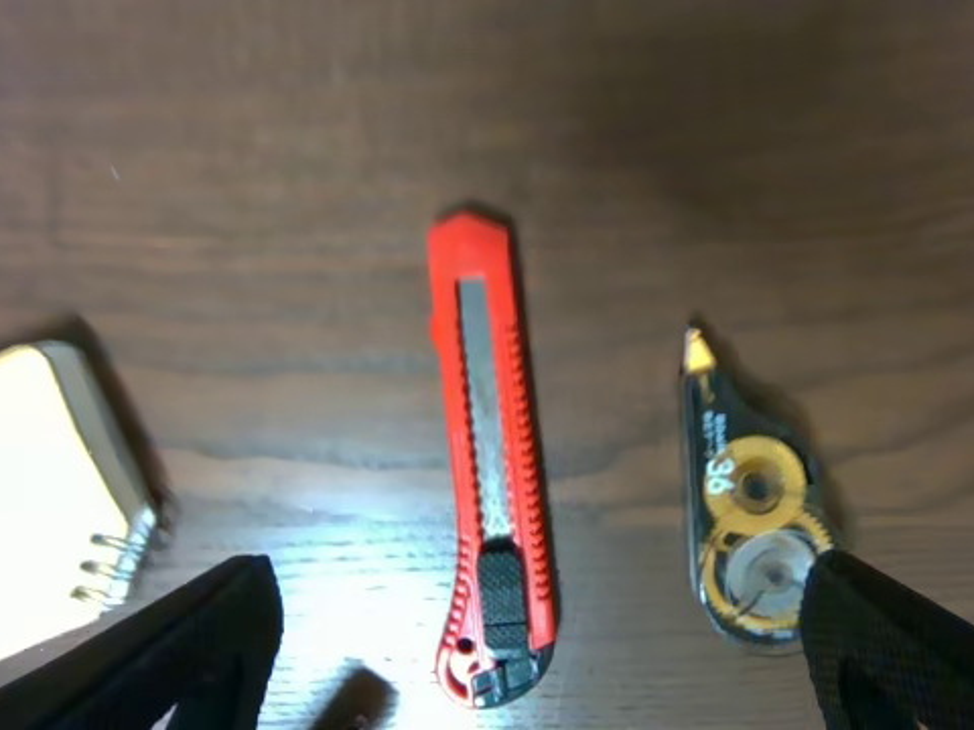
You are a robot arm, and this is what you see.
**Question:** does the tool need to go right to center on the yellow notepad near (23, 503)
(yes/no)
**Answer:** no

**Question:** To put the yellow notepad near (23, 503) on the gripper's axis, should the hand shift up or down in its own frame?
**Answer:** down

